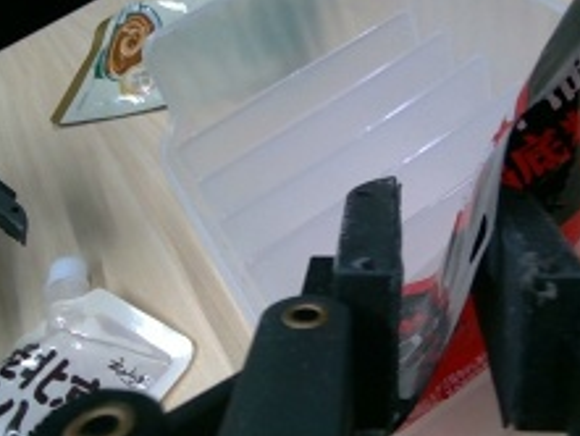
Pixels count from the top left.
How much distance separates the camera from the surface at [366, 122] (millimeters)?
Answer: 245 millimeters
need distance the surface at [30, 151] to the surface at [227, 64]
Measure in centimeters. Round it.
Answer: 20 centimeters
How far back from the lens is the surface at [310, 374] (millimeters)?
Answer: 62 millimeters
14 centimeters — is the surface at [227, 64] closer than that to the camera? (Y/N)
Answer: N
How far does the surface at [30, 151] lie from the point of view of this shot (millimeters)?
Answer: 407 millimeters
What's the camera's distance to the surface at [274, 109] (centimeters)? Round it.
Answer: 25 centimeters
